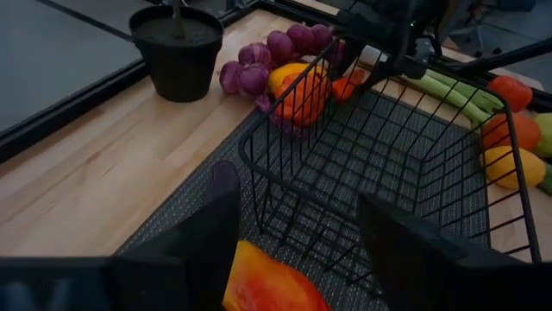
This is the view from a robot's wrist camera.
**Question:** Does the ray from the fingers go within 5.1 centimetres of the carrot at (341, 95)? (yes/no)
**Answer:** No.

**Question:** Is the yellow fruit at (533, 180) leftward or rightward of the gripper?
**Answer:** Right, that's it.

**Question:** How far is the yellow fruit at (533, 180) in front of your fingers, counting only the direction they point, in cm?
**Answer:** 25.4 centimetres or so.

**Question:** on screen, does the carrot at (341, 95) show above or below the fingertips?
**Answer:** The carrot at (341, 95) appears above the fingertips in the image.

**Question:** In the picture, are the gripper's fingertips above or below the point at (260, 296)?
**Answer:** In the picture, the gripper's fingertips are above the point at (260, 296).

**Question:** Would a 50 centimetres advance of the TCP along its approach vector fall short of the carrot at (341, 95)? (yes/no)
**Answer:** No.

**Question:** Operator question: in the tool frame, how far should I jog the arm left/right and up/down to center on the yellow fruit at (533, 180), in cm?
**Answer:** Shift 34.3 centimetres to the right and 10.5 centimetres down.

